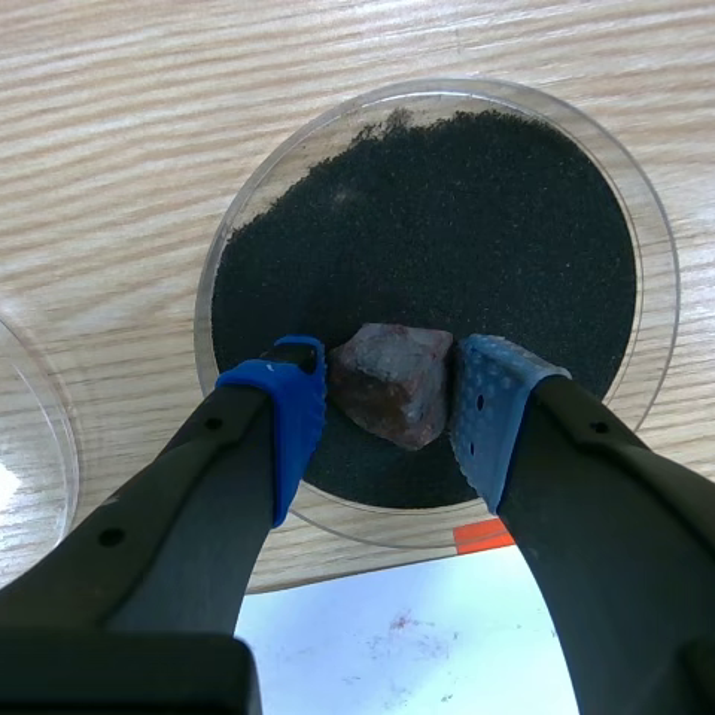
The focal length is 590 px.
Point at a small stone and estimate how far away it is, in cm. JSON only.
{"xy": [388, 379], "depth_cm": 13.2}
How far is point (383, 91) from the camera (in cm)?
10.4
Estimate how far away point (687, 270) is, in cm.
12.0
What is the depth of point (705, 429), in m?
0.133
